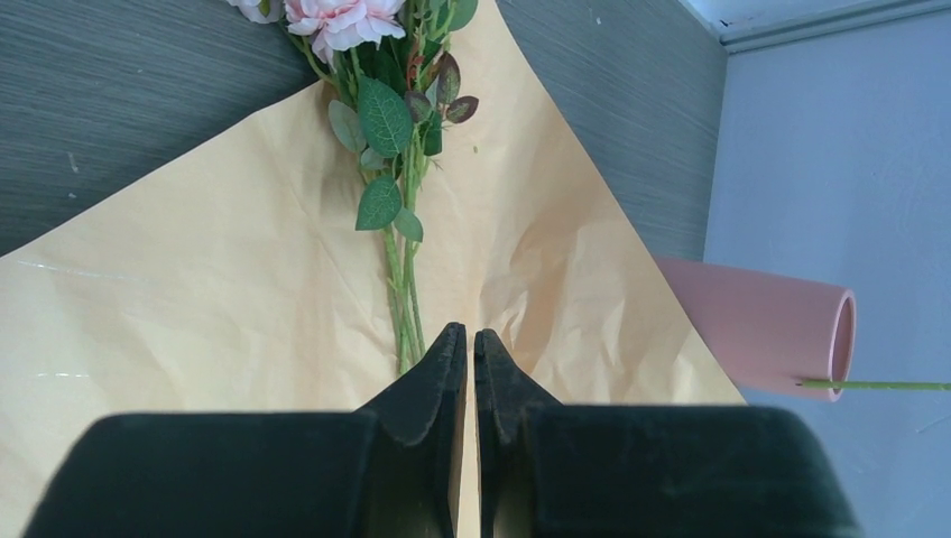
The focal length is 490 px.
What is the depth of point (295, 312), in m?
0.335
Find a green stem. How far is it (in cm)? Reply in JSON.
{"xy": [813, 383], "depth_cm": 34.9}
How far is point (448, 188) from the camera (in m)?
0.435
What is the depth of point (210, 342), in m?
0.283
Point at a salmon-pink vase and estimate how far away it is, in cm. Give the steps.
Position in the image: (774, 322)
Edge pixels: (740, 385), (759, 272)
Size in the image = sqrt((759 - 740)**2 + (385 - 272)**2) = 115 px
Actual size ~ 9.2 cm
Depth = focal length * actual size / size in the image = 490 * 9.2 / 115 = 39.2 cm
